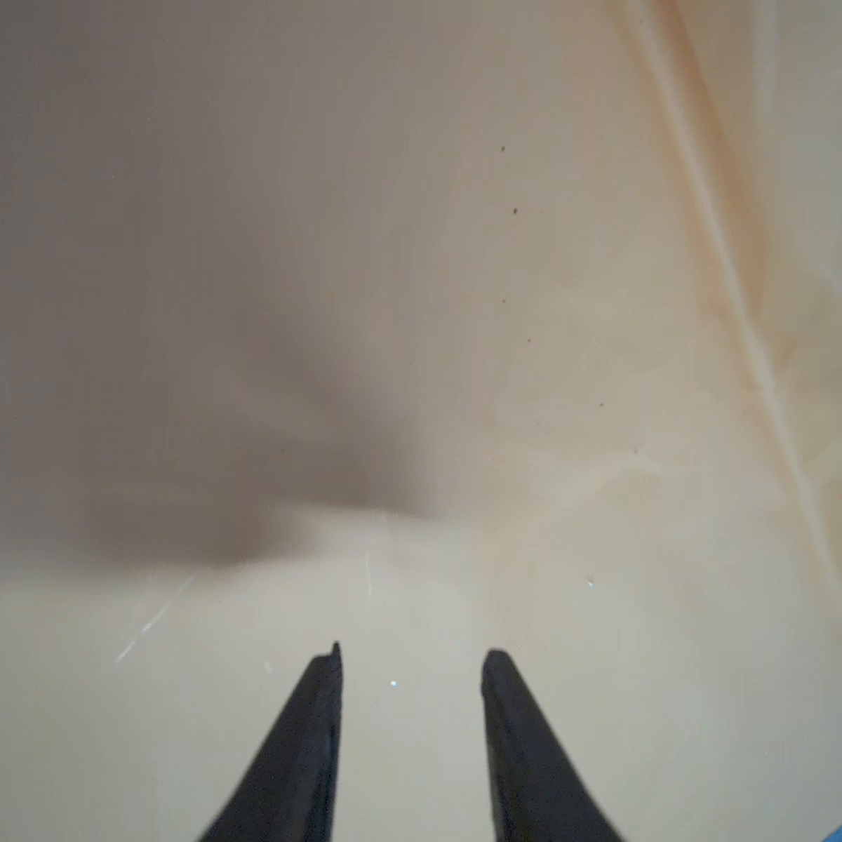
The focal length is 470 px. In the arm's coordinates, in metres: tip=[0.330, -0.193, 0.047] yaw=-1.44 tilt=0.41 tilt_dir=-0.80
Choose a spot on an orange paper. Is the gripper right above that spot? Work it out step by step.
Orange paper: pixel (521, 365)
Where the gripper would land: (351, 588)
Error right in the picture ≈ 0.046 m
Error up in the picture ≈ 0.055 m
Picture right, in the arm's axes = (cos(yaw), sin(yaw)) = (cos(-1.44), sin(-1.44)) = (0.130, -0.991)
Picture up, in the arm's axes = (-sin(yaw), cos(yaw)) = (0.991, 0.130)
Move = error right × picture right + error up × picture up = 0.046 × (0.130, -0.991) + 0.055 × (0.991, 0.130) = (0.060, -0.038) m
New position = tip + move = (0.330, -0.193) + (0.060, -0.038) = (0.390, -0.231) m
Distance to move = √(0.060² + (-0.038)²) = 0.071 m
Lined up (within 0.02 m)? 0.071 ≥ 0.02, so no
